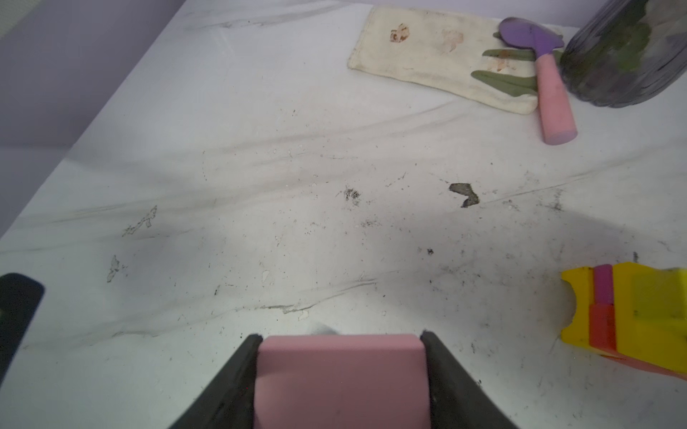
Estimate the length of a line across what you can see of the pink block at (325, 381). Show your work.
Physical size ~ 5.5 cm
Endpoints: (256, 381), (427, 381)
Size in the image = 427 - 256 = 171 px
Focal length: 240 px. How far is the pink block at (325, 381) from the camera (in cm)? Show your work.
Distance from the camera = focal length * physical size / size in the image = 240 * 5.5 / 171 = 7.7 cm
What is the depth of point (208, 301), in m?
0.247
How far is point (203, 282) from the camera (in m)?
0.255
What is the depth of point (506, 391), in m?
0.197
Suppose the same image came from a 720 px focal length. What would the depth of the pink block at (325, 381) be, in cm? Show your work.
Distance from the camera = focal length * physical size / size in the image = 720 * 5.5 / 171 = 23.2 cm
